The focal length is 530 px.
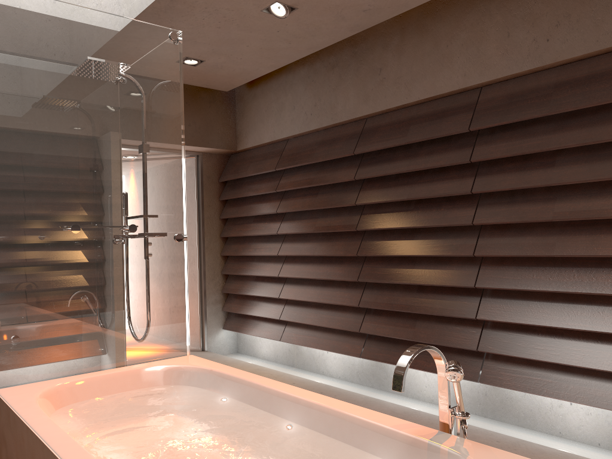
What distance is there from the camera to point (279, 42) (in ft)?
12.4

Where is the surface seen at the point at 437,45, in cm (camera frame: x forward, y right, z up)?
(346, 86, 120)

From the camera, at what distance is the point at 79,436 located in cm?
184

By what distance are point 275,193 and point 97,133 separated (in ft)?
8.14

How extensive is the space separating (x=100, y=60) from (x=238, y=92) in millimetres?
2853

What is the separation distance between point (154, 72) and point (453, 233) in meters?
2.02

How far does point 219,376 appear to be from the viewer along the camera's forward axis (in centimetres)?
236

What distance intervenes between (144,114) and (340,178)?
179cm

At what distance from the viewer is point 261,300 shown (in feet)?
16.5

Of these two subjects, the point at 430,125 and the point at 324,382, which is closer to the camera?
the point at 430,125

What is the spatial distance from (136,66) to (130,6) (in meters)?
0.99

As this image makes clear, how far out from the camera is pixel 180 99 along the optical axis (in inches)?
110

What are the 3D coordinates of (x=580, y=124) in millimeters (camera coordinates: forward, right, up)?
(2758, 1429, 546)

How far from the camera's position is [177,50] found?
9.13 feet

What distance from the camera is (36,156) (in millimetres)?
2328

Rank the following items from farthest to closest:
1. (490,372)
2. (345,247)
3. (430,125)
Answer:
1. (345,247)
2. (430,125)
3. (490,372)

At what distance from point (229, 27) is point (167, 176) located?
134 cm

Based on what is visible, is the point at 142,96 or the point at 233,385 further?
the point at 142,96

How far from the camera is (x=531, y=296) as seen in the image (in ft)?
9.81

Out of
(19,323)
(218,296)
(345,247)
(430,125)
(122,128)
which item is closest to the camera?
(19,323)

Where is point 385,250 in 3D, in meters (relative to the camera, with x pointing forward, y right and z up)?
(3.74, 0.56, -0.15)

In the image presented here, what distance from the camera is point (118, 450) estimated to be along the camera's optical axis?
1704mm

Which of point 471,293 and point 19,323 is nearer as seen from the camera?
point 19,323
